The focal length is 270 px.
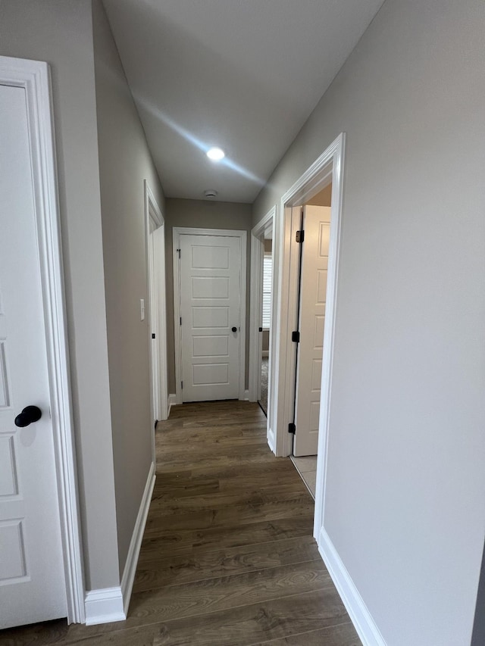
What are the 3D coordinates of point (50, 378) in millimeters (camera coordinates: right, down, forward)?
(-720, 207, 997)

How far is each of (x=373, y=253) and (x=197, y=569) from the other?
176cm

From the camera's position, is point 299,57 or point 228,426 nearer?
point 299,57

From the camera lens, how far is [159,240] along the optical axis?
2775 mm

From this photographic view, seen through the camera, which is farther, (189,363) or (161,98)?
(189,363)

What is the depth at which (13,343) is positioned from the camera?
0.99m

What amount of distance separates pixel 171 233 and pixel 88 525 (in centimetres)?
276

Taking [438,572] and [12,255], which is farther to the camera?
[12,255]

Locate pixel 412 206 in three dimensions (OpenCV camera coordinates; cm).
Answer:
(56, -38, 87)

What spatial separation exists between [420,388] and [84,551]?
146 cm

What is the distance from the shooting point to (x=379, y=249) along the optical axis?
1031 mm

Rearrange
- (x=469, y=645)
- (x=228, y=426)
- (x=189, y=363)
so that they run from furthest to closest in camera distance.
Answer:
(x=189, y=363) > (x=228, y=426) > (x=469, y=645)

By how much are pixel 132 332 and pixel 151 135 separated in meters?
1.41

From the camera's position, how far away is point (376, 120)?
1027 millimetres

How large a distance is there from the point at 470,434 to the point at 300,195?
1696 millimetres

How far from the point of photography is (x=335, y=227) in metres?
1.33

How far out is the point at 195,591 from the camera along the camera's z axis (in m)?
1.27

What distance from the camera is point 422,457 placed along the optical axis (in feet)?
2.72

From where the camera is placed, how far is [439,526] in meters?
0.76

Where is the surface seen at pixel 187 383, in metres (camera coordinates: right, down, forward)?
(-0.70, 0.78, 3.40)

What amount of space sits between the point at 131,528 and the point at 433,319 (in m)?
1.68

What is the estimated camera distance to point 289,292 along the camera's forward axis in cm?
217

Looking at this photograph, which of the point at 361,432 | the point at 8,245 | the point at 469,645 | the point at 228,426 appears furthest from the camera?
the point at 228,426
